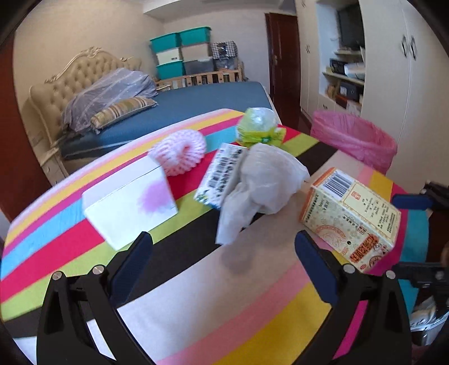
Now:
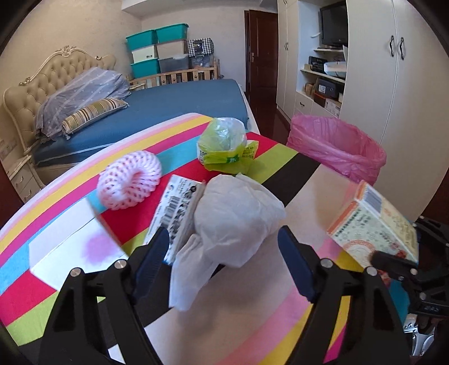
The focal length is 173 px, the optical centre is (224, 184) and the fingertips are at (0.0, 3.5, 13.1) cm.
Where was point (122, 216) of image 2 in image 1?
[172, 181]
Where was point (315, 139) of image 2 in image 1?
[333, 129]
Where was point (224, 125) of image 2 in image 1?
[258, 113]
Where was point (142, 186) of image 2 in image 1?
[190, 157]
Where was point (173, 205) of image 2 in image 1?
[223, 163]
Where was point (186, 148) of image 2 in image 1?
[223, 134]
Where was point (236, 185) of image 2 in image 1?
[273, 149]
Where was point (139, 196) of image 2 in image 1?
[187, 166]
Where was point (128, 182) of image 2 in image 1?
[180, 152]
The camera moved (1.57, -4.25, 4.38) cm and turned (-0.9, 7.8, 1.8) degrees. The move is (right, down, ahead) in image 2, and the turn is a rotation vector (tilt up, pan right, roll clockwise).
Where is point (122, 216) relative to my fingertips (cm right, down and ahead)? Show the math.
Match in image 1: (172, 181)
Lens distortion: too large to triangulate
Depth by eye: about 18.4 cm
Right of the camera: about -12.5 cm
Down from the camera: about 3.9 cm
From the fingertips = (right, down, depth) - fingertips = (-12.5, 3.9, 18.4) - (0.0, 3.5, 13.1) = (-12.5, 0.4, 5.3) cm
Between the fingers? no
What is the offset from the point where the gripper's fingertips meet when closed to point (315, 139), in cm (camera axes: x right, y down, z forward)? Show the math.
Match in image 1: (333, 129)
Lens distortion: too large to triangulate
Depth by eye: about 25.9 cm
Right of the camera: about 15.7 cm
Down from the camera: about -7.7 cm
From the fingertips = (right, down, depth) - fingertips = (15.7, -7.7, 25.9) - (0.0, 3.5, 13.1) = (15.7, -11.2, 12.8) cm
Between the fingers? no
